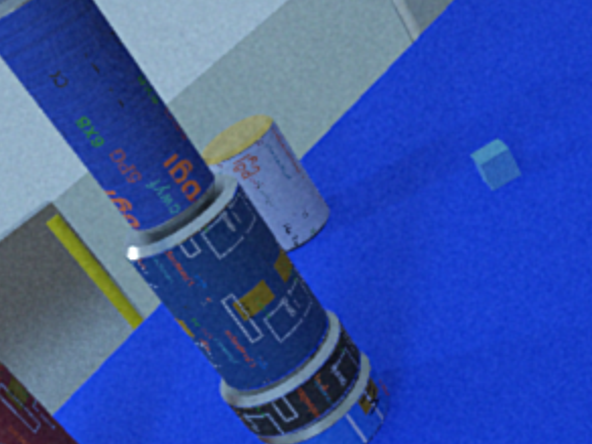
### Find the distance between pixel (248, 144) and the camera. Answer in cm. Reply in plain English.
From the lens, pixel (248, 144) is about 79.5 centimetres away.

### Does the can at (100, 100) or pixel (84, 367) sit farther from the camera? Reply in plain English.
Between the can at (100, 100) and pixel (84, 367), the object deeper in the scene is pixel (84, 367).

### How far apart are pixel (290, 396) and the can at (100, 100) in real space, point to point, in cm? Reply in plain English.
The estimated distance from the can at (100, 100) to pixel (290, 396) is 19.4 centimetres.

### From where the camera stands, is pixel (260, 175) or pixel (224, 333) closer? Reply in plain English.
Between pixel (224, 333) and pixel (260, 175), the nearer to the camera turns out to be pixel (224, 333).

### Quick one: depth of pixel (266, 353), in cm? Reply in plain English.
In this image, the depth of pixel (266, 353) is roughly 51.9 centimetres.

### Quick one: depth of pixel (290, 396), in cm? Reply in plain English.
The range from the camera to pixel (290, 396) is 52.8 centimetres.

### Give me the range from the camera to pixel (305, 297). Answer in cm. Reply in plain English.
Measured from the camera, pixel (305, 297) is 53.3 centimetres away.

